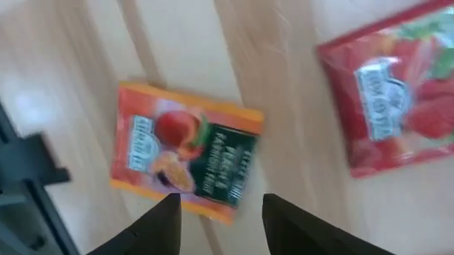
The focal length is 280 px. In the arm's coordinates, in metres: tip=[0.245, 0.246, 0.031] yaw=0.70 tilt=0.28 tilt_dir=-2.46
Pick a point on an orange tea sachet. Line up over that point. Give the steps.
Orange tea sachet: pixel (183, 153)
Spot straight below the gripper: (236, 165)
Gap right in the image ≈ -0.028 m
Gap up in the image ≈ 0.004 m
Image right, in the arm's axes = (cos(yaw), sin(yaw)) = (cos(0.70), sin(0.70)) = (0.765, 0.644)
Image up, in the arm's axes = (-sin(yaw), cos(yaw)) = (-0.644, 0.765)
Move = gap right × image right + gap up × image up = -0.028 × (0.765, 0.644) + 0.004 × (-0.644, 0.765) = (-0.024, -0.015) m
New position = tip + move = (0.245, 0.246) + (-0.024, -0.015) = (0.221, 0.231) m
Distance to move = √((-0.024)² + (-0.015)²) = 0.028 m
Lined up before the move (within 0.02 m)? 0.028 ≥ 0.02, so no
